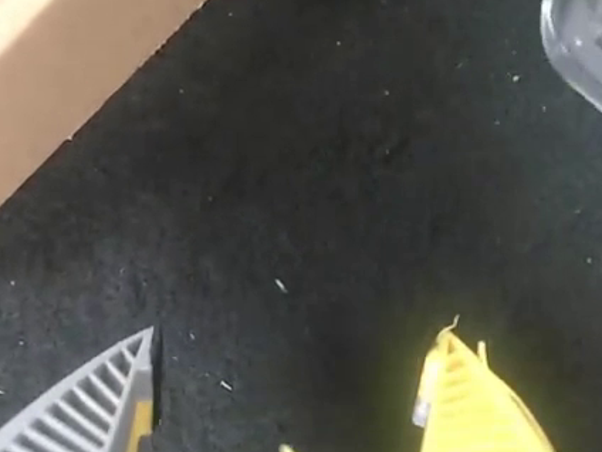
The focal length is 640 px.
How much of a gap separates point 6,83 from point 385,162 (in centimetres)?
9.5

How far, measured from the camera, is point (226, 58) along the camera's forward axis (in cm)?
17.9

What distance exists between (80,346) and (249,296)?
0.158ft

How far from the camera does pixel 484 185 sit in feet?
0.571

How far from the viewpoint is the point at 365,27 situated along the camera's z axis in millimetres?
180

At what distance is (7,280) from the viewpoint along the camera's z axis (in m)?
0.172

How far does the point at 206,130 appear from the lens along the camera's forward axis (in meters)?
0.177

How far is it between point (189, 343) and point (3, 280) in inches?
2.18

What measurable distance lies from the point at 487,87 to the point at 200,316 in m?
0.096

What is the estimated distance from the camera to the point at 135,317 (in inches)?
6.70

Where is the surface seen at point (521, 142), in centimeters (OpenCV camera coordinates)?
(5.6, -2.1, 17.5)

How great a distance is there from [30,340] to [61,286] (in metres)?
0.017

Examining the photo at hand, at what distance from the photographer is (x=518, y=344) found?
16.9cm

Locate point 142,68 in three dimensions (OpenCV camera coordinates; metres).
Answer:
(-0.044, -0.044, 0.180)

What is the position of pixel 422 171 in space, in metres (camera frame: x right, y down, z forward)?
(0.031, -0.014, 0.175)

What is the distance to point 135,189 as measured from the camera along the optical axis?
0.175 metres

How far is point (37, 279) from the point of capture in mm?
172

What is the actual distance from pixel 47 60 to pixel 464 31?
0.107 meters
